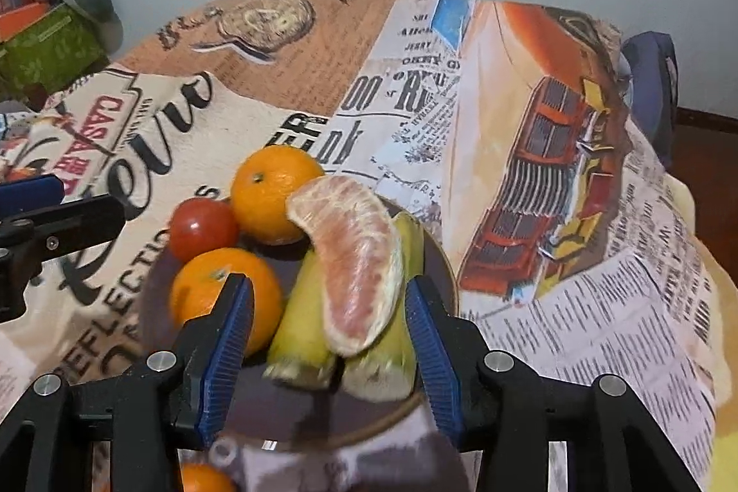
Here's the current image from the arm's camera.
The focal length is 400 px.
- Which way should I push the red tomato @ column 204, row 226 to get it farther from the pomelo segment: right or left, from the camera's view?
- left
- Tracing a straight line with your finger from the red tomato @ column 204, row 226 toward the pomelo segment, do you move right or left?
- right
